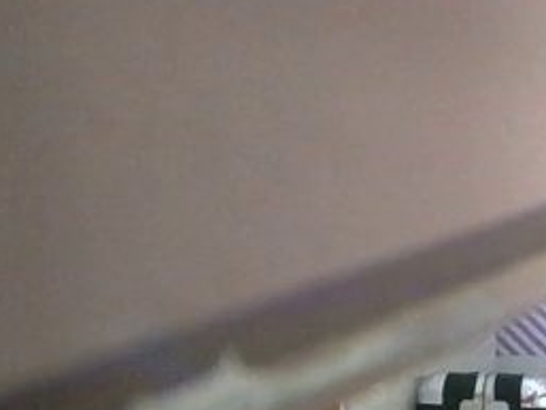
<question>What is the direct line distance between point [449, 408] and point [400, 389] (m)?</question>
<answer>0.024 metres</answer>
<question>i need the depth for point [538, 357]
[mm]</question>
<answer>589 millimetres</answer>
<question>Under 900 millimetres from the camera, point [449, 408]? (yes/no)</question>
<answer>Yes</answer>
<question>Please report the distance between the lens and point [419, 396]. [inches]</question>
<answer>14.9 inches</answer>
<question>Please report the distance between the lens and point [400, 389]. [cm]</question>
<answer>36.3 centimetres</answer>
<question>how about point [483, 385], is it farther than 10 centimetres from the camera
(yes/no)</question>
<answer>Yes</answer>
